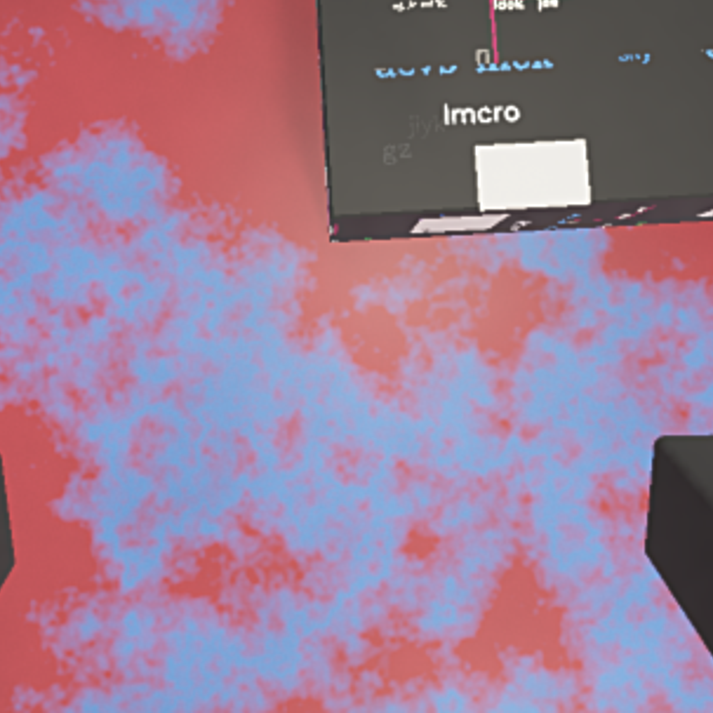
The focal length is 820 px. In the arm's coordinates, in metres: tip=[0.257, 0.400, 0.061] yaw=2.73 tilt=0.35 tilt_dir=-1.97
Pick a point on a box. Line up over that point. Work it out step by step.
Box: pixel (612, 17)
Going straight down, the gripper lands at: (327, 412)
Error right in the picture ≈ 0.076 m
Error up in the picture ≈ 0.104 m
Picture right, in the arm's axes = (cos(yaw), sin(yaw)) = (cos(2.73), sin(2.73)) = (-0.916, 0.400)
Picture up, in the arm's axes = (-sin(yaw), cos(yaw)) = (-0.400, -0.916)
Move = error right · picture right + error up · picture up = 0.076 · (-0.916, 0.400) + 0.104 · (-0.400, -0.916) = (-0.111, -0.065) m
New position = tip + move = (0.257, 0.400) + (-0.111, -0.065) = (0.146, 0.335) m
Length of the move = √((-0.111)² + (-0.065)²) = 0.129 m
Lined up to begin with (within 0.02 m)? 0.129 ≥ 0.02, so no
